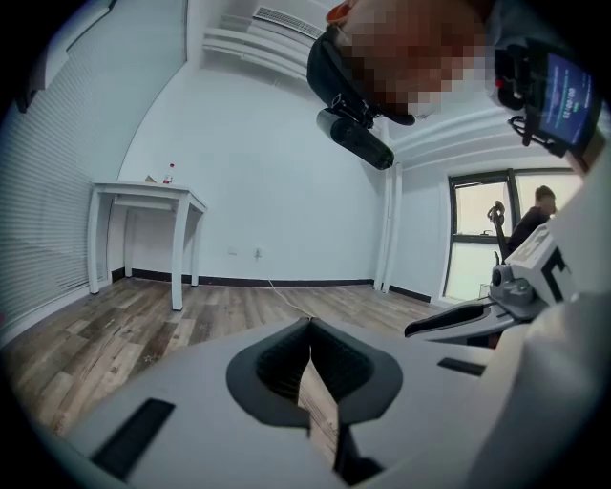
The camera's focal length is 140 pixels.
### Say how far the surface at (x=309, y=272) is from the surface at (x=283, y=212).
0.80 m

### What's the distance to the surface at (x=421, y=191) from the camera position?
1.71 m

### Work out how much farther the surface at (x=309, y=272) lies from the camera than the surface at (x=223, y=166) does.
0.56 m

